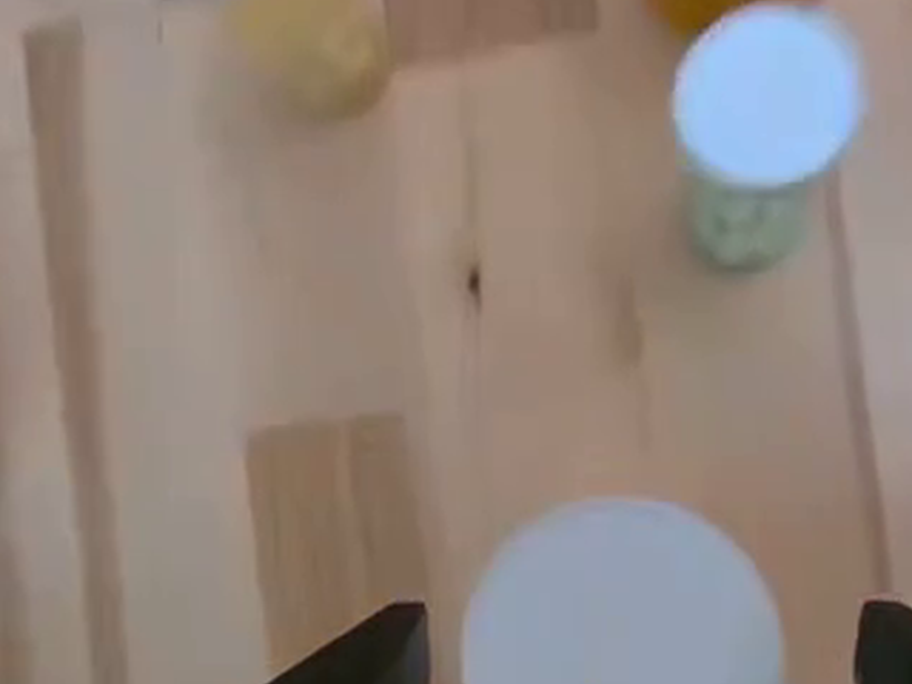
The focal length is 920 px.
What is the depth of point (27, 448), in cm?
21.5
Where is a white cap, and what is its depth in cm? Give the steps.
Pixel: (770, 98)
Opposite edges: (674, 95), (864, 95)
Apparent size = 864 − 674 = 190 px
Actual size ≈ 2.6 cm
Depth = focal length × actual size ÷ apparent size = 920 × 2.6 ÷ 190 = 12.6 cm
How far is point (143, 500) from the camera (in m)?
0.211
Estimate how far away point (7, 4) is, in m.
0.219
